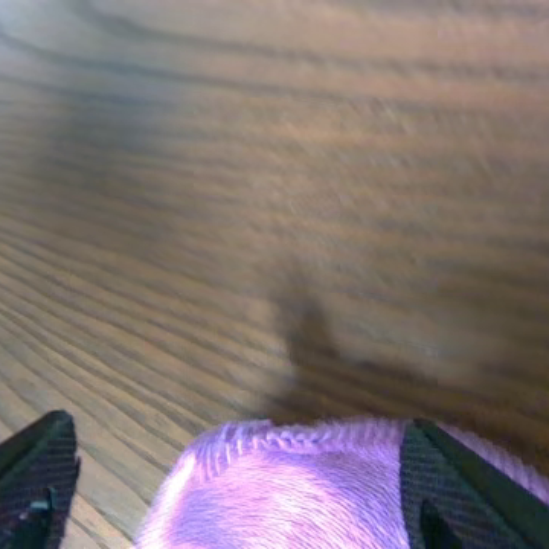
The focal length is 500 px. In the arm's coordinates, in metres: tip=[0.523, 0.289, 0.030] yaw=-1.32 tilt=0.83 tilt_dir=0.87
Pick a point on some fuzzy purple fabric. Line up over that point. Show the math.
Fuzzy purple fabric: at (270, 487)
Where the gripper would land: (307, 439)
Offset right in the picture ≈ -0.009 m
Offset up in the picture ≈ -0.012 m
Picture right, in the arm's axes = (cos(yaw), sin(yaw)) = (cos(-1.32), sin(-1.32)) = (0.248, -0.969)
Picture up, in the arm's axes = (-sin(yaw), cos(yaw)) = (0.969, 0.248)
Move = offset right * picture right + offset up * picture up = -0.009 * (0.248, -0.969) + (-0.012) * (0.969, 0.248) = (-0.014, 0.006) m
New position = tip + move = (0.523, 0.289) + (-0.014, 0.006) = (0.509, 0.295) m
Distance to move = sqrt((-0.014)^2 + 0.006^2) = 0.015 m
Lined up before the move (within 0.02 m)? 0.015 < 0.02, so yes
